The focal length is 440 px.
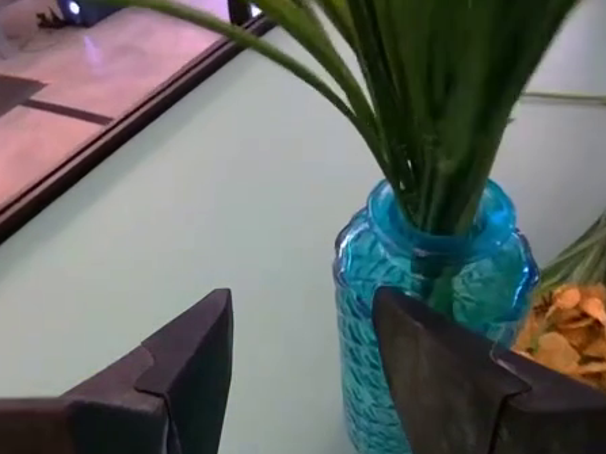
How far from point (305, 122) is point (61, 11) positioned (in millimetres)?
3093

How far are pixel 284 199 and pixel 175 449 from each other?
263 mm

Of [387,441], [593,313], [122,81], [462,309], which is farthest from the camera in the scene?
[122,81]

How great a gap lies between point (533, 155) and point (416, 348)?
0.981ft

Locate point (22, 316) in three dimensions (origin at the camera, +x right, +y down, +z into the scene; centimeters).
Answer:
(-17.4, 5.5, 25.5)

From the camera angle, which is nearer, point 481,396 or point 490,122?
point 481,396

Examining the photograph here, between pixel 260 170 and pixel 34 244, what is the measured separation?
0.175m

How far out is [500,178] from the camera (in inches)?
12.56

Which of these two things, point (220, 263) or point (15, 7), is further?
point (15, 7)

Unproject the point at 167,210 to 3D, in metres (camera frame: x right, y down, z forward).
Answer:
(-0.100, -0.012, 0.317)

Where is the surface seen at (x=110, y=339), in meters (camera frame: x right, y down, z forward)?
(-0.111, 0.065, 0.242)

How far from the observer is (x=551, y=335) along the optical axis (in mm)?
209

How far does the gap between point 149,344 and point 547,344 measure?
19.4 centimetres

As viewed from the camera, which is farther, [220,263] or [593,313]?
[220,263]

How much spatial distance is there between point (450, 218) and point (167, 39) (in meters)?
2.692

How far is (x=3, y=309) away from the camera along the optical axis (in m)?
0.259

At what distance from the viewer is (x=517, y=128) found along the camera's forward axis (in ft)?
1.180

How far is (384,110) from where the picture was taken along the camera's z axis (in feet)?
0.323

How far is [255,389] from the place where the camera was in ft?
0.718

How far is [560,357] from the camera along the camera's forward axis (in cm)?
20.2

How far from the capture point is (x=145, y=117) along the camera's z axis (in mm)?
395

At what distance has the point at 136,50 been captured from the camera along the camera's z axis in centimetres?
237.5

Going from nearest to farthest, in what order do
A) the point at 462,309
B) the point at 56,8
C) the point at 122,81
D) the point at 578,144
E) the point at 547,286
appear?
the point at 462,309 → the point at 547,286 → the point at 578,144 → the point at 122,81 → the point at 56,8
